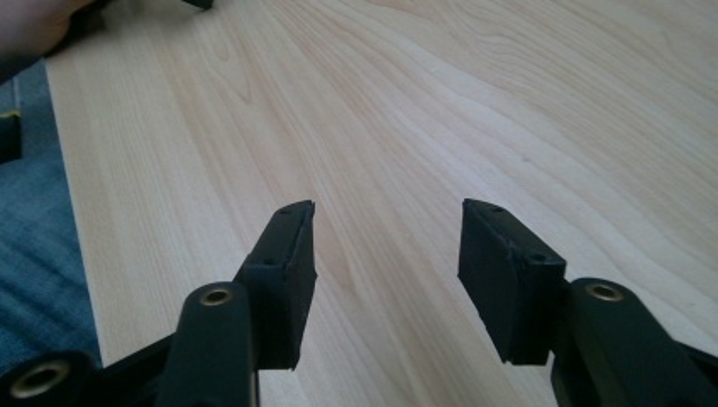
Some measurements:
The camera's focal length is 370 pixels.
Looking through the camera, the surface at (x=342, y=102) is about 22.6 centimetres away.
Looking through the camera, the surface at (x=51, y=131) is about 37.1 centimetres away.
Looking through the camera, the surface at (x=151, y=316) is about 18.3 centimetres away.
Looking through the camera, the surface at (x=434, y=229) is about 18.2 centimetres away.
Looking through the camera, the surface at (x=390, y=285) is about 17.2 centimetres away.
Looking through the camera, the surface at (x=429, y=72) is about 22.7 centimetres away.
